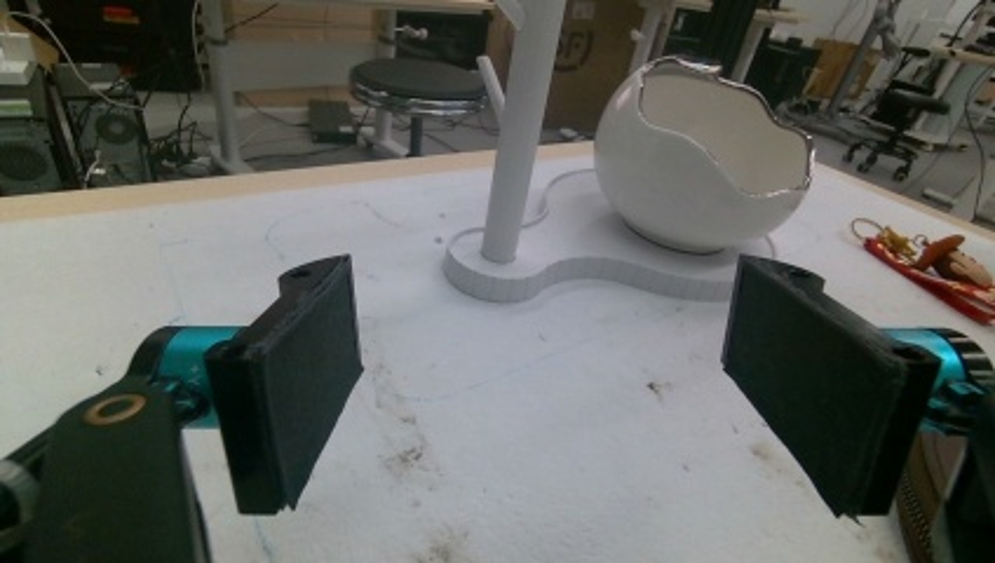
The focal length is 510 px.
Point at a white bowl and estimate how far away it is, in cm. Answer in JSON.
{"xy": [702, 165], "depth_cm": 27.2}
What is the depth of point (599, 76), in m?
2.561
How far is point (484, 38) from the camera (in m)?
2.431
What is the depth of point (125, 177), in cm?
135.1
